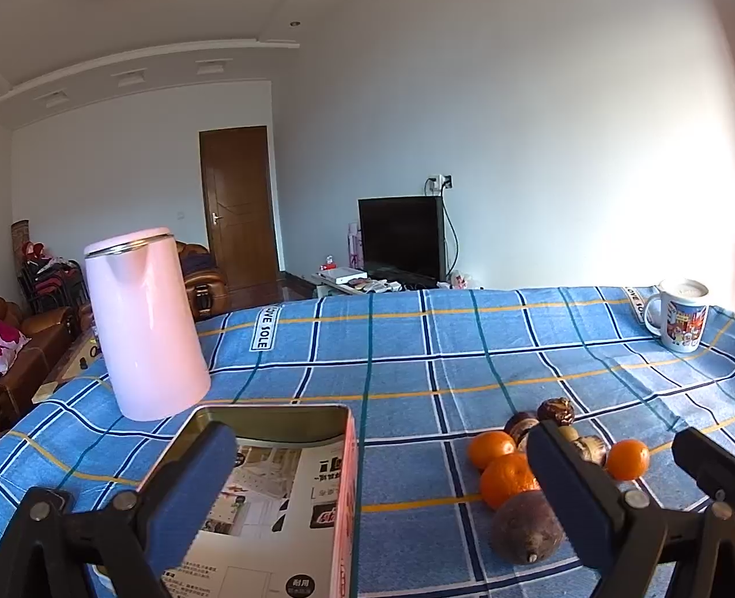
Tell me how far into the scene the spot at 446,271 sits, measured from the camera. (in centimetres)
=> 188.5 cm.
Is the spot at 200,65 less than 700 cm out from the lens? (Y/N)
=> Y.
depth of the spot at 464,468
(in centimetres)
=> 25.8 cm.
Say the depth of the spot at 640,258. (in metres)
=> 1.017 m.
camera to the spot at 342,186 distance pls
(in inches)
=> 111.3 in.
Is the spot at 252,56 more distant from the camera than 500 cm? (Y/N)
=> N.
